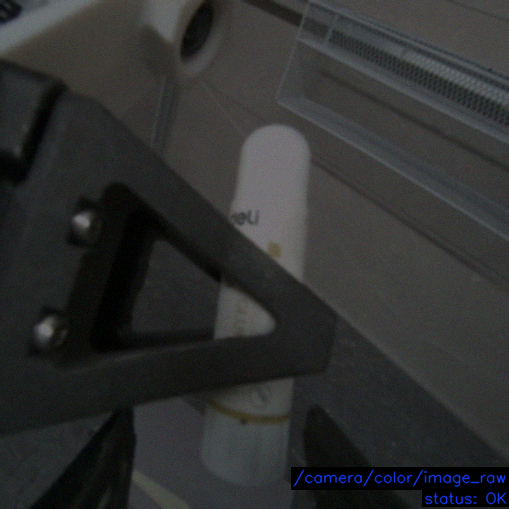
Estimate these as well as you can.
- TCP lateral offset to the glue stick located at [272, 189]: Right: 1.6 cm
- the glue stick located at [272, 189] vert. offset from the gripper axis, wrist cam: Up: 6.6 cm
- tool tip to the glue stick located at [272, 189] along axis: 2.0 cm
